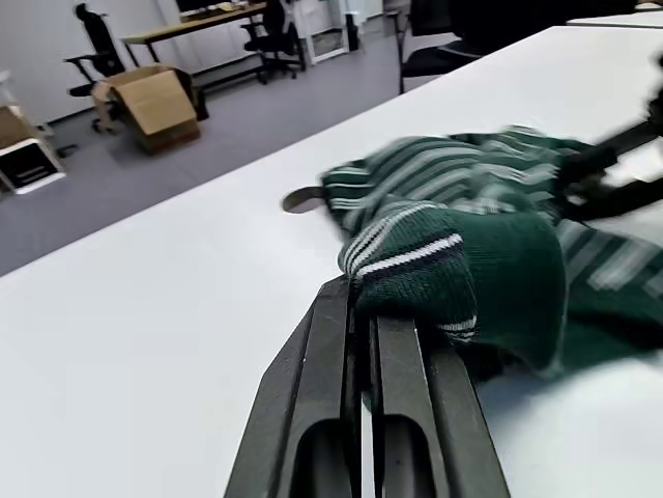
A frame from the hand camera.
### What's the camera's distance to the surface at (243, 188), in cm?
40.1

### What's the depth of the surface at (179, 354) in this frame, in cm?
24.1

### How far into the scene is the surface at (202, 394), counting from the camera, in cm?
21.3

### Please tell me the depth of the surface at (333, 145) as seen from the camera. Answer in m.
0.448

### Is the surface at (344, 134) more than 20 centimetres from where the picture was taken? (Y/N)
Y

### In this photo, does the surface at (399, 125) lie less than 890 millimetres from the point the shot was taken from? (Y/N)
Y

